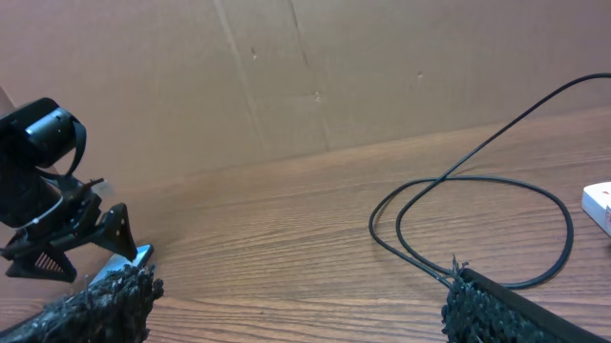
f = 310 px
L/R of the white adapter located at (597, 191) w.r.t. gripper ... right
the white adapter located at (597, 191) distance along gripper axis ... 7.6 inches
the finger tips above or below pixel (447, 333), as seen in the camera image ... above
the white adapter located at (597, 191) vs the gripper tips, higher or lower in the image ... higher
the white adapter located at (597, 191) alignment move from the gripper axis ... right 11.2 inches and down 2.8 inches
